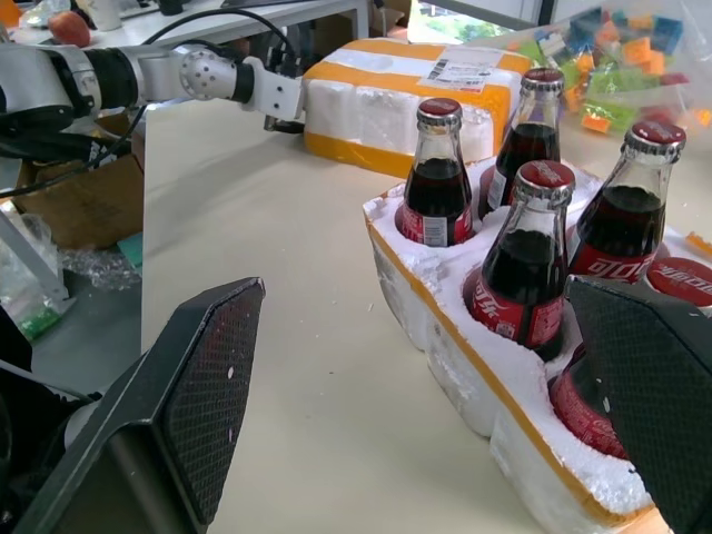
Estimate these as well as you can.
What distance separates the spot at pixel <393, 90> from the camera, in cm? Around 46.8 cm.
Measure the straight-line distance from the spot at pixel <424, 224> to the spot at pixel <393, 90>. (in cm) About 23.1 cm apart.
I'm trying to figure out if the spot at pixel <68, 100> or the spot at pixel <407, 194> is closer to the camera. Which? the spot at pixel <407, 194>
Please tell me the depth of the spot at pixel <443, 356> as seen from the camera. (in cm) Looks like 28.5 cm.
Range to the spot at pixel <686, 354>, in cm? 6.5 cm.
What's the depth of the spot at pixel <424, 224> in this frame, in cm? The camera is 30.0 cm from the spot at pixel <424, 224>.
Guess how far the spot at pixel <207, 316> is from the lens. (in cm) It's roughly 7.3 cm from the lens.
